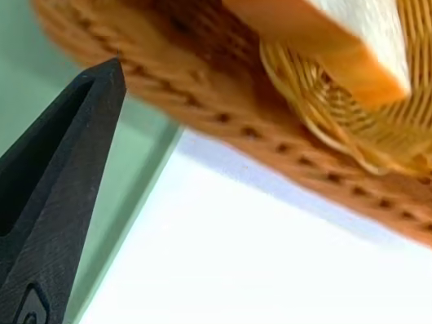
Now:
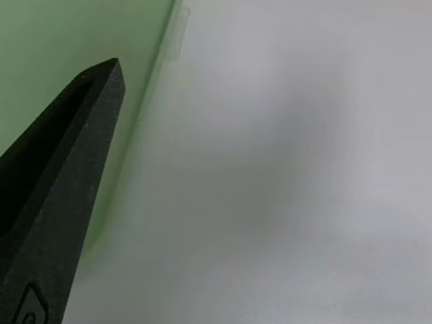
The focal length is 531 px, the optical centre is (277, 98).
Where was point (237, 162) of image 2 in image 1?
out of view
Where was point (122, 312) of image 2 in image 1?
out of view
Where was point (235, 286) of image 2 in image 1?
out of view
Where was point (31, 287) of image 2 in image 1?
on the gripper
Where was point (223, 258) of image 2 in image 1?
out of view
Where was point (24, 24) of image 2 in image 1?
out of view
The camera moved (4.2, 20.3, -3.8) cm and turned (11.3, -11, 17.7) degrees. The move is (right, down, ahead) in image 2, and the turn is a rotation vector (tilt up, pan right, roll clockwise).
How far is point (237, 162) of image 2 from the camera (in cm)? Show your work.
Match in image 1: out of view, so can't triangulate
Depth by eye ≈ 24.3 cm
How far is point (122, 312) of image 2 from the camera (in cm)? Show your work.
Match in image 1: out of view, so can't triangulate
Depth by eye ≈ 21.7 cm
